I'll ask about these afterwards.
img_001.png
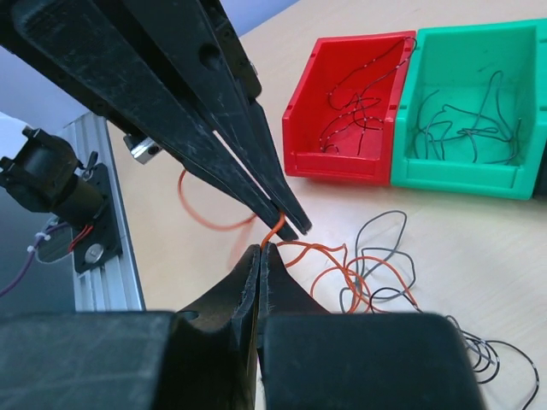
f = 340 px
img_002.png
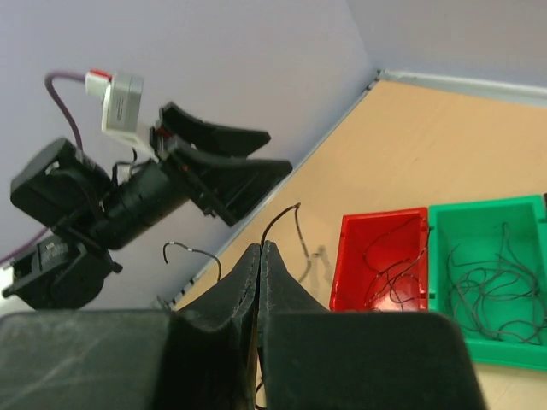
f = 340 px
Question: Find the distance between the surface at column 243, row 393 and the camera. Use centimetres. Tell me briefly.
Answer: I'd estimate 6.8 cm.

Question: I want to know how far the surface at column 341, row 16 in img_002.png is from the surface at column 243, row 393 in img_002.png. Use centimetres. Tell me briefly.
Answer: ~77.0 cm

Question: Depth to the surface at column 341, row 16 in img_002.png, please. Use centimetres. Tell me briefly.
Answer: About 69.0 cm from the camera.

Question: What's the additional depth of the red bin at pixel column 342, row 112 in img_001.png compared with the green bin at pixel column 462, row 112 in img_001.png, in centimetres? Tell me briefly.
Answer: My estimate is 6.2 cm.

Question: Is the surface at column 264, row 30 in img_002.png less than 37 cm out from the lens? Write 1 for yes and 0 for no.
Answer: 0

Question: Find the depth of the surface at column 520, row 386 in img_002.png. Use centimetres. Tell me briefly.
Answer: Somewhere near 35.2 cm.

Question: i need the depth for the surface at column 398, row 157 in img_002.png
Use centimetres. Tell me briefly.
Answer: 60.9 cm, roughly.

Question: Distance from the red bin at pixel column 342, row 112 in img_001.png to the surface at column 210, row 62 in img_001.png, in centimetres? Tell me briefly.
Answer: Roughly 36.1 cm in a straight line.

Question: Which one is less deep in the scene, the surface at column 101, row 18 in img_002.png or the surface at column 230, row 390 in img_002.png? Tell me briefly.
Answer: It's the surface at column 230, row 390 in img_002.png.

